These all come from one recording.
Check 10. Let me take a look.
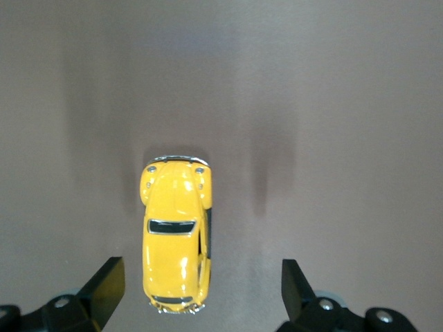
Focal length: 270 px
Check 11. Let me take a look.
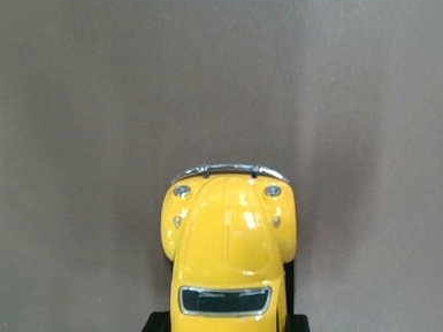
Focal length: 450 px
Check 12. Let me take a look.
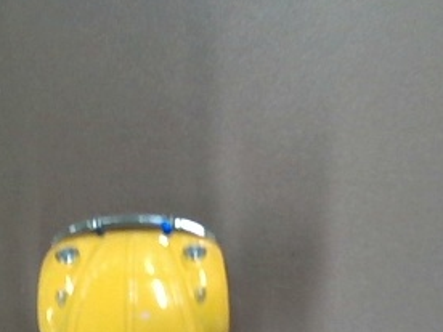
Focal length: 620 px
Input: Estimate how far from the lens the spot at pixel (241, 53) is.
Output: approximately 165 mm
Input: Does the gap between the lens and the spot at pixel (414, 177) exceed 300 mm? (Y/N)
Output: N
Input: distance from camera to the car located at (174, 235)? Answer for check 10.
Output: approximately 154 mm
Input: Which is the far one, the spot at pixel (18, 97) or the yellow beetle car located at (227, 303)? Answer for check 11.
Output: the spot at pixel (18, 97)
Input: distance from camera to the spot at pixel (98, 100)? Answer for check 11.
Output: approximately 170 mm
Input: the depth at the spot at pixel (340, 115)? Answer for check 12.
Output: approximately 166 mm
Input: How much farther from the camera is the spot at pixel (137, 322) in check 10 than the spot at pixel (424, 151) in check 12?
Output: 37 mm
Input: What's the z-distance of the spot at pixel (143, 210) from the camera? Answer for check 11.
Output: approximately 173 mm
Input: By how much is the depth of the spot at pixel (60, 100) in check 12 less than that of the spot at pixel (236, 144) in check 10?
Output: 24 mm
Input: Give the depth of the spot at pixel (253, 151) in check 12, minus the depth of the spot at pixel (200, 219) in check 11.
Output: 27 mm
